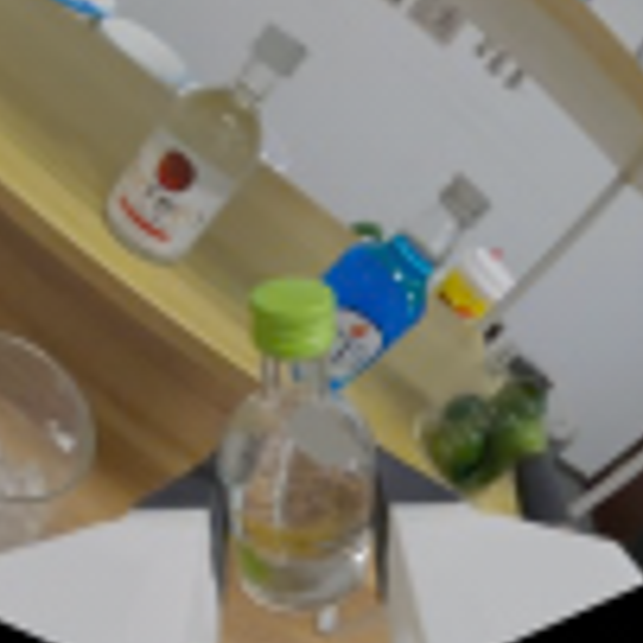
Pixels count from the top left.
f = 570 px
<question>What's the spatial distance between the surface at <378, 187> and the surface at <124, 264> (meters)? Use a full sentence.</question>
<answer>Between the surface at <378, 187> and the surface at <124, 264>, the distance is 1.927 m.</answer>
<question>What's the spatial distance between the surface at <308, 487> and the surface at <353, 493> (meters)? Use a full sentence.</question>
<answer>Between the surface at <308, 487> and the surface at <353, 493>, the distance is 0.011 m.</answer>
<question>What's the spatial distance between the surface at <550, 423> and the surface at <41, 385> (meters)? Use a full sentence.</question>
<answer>Between the surface at <550, 423> and the surface at <41, 385>, the distance is 0.202 m.</answer>
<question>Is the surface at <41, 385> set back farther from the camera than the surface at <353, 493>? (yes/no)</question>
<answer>Yes</answer>
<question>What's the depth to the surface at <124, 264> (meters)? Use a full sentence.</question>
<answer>The z-distance from the camera to the surface at <124, 264> is 0.196 m.</answer>
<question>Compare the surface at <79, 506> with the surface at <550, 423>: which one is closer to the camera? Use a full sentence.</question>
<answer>The surface at <79, 506> and the surface at <550, 423> differ in depth, and the closer of them is the surface at <550, 423>.</answer>
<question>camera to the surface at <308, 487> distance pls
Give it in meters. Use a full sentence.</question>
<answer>The distance from the camera to the surface at <308, 487> is 0.117 m.</answer>
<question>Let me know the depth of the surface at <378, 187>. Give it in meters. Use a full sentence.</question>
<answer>The surface at <378, 187> sits 2.040 m from the camera.</answer>
